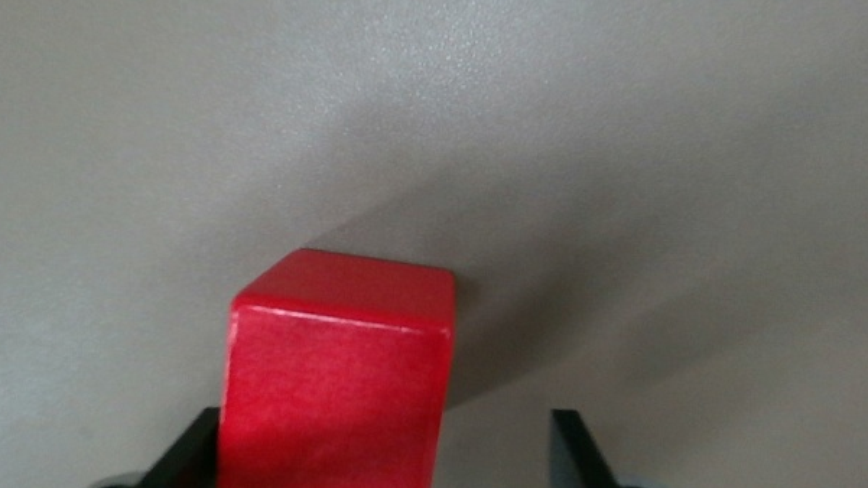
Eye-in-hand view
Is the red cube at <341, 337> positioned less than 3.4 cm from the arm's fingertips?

no

